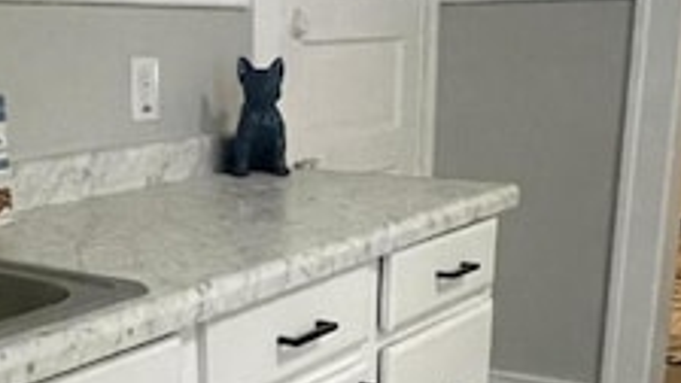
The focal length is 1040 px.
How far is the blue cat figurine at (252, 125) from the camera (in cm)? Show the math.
Endpoints: (246, 57), (246, 177)
True span ≈ 25.3 cm
Apparent span = 177 − 57 = 120 px
Distance = focal length × true span ÷ apparent span = 1040 × 25.3 ÷ 120 = 219.3 cm
